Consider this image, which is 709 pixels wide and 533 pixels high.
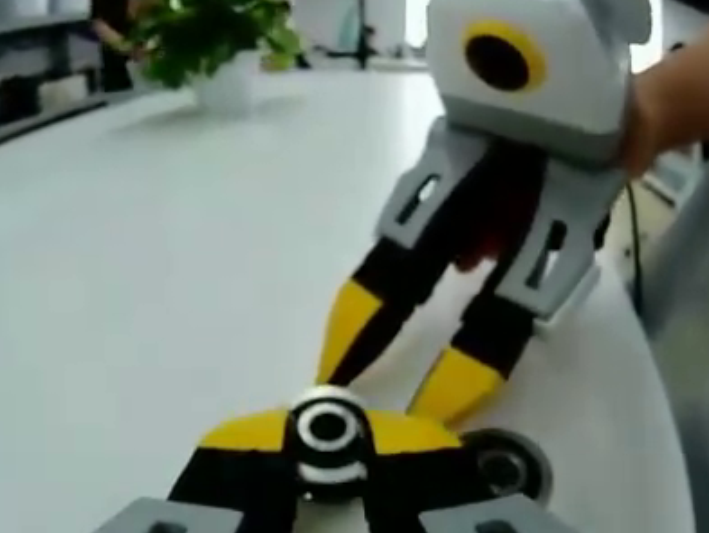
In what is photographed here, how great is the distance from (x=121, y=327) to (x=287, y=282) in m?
0.100

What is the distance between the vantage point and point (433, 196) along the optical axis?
0.148 meters

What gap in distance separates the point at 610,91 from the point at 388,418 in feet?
0.390

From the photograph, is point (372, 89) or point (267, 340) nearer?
point (267, 340)

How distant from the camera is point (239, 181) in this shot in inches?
14.41

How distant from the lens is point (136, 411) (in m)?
0.137

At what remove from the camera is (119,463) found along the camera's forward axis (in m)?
0.114

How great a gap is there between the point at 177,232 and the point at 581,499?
0.300 metres

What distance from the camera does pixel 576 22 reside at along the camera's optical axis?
3.16 inches

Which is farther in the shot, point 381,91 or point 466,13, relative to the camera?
point 381,91

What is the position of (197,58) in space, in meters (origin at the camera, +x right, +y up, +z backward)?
(-0.285, 0.380, -0.589)

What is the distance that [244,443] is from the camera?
0.283 ft

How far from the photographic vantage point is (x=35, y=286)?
19.8cm

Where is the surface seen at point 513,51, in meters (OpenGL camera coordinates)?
(0.050, 0.064, -0.097)

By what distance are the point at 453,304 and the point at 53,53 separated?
2.914 m

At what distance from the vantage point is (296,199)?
32.8 cm

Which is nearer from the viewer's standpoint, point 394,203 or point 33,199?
point 394,203

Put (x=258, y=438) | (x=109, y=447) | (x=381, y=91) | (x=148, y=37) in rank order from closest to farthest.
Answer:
(x=258, y=438), (x=109, y=447), (x=148, y=37), (x=381, y=91)

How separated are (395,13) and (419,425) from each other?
17.818ft

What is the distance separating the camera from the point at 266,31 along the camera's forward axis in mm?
593

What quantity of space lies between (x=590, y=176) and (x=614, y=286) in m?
0.156

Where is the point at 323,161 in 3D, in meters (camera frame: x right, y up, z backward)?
(-0.034, 0.119, -0.425)

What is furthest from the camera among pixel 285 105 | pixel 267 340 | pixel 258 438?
pixel 285 105
